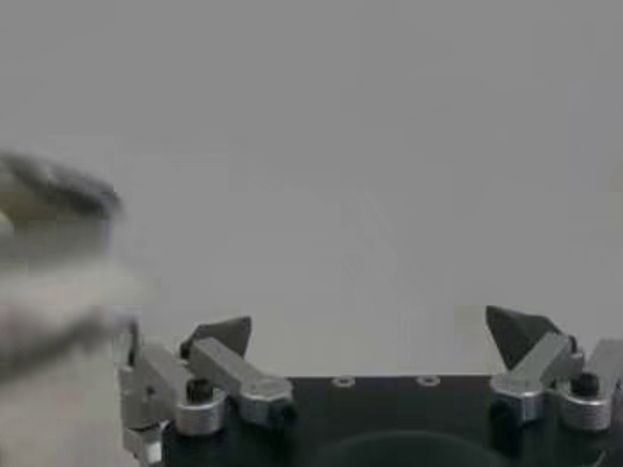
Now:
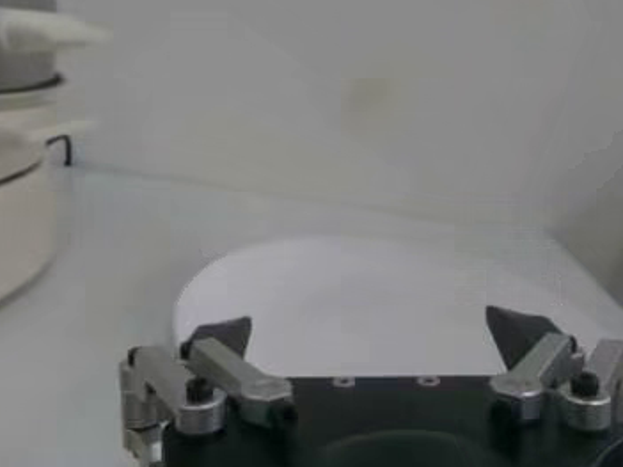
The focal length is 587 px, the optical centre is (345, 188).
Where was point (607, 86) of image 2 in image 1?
out of view
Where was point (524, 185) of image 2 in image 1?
out of view
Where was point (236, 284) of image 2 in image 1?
out of view
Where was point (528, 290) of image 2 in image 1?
out of view
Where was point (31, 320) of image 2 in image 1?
out of view
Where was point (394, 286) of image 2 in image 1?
out of view
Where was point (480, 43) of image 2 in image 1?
out of view
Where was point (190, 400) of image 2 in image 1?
on the gripper
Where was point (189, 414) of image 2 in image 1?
on the gripper
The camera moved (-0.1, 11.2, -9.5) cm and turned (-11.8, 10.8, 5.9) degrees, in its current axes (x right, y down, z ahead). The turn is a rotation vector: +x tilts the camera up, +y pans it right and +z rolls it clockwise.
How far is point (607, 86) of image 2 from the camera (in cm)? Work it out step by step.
Match in image 1: out of view, so can't triangulate
Depth by eye ≈ 72.1 cm
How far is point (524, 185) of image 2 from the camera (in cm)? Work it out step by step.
Match in image 1: out of view, so can't triangulate
Depth by eye ≈ 74.7 cm
